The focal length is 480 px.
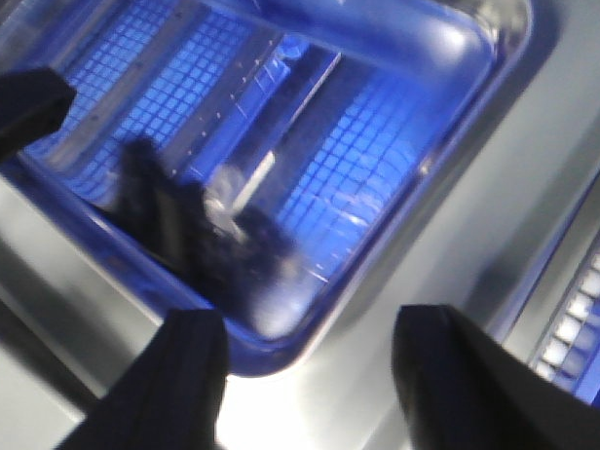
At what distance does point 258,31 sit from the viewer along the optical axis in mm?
283

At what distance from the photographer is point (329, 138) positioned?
258 millimetres

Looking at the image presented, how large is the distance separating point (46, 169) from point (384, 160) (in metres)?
0.189

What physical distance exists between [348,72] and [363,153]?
0.159ft

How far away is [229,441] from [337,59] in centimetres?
19.9

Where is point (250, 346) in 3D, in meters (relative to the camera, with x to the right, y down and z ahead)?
(-0.022, 0.055, 0.219)

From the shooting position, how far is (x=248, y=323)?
0.235 meters

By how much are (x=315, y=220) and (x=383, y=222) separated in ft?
0.142

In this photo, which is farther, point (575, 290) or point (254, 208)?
point (254, 208)

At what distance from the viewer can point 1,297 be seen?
231 millimetres

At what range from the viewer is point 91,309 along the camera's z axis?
0.774ft

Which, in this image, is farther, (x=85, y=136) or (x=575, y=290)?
(x=85, y=136)

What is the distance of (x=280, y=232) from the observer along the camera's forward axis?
0.814 feet

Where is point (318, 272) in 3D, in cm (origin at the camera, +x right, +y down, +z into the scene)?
(0.9, 2.3, 23.9)

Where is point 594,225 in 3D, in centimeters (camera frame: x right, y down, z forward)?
(11.9, 0.0, 19.6)

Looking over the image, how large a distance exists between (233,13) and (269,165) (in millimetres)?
104

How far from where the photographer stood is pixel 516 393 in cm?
7.8

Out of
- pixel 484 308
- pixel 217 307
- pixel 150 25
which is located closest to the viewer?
pixel 484 308

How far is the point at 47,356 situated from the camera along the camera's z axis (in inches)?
8.79

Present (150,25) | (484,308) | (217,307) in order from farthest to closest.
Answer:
(150,25) → (217,307) → (484,308)

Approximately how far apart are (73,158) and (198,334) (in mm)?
222

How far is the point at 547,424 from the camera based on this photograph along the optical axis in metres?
0.069

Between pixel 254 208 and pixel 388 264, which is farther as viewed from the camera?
pixel 254 208
